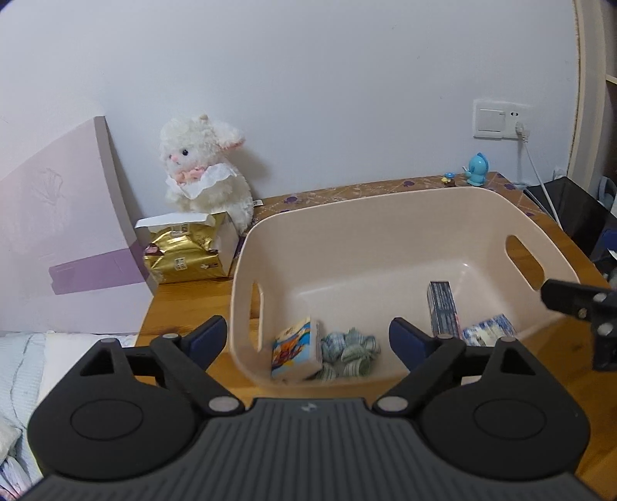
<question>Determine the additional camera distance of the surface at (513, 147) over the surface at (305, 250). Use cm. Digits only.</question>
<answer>21.5</answer>
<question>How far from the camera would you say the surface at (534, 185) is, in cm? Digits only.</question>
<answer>62.0</answer>
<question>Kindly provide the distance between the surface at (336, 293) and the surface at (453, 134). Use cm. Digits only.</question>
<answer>45.8</answer>
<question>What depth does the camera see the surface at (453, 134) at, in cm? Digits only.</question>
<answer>54.5</answer>
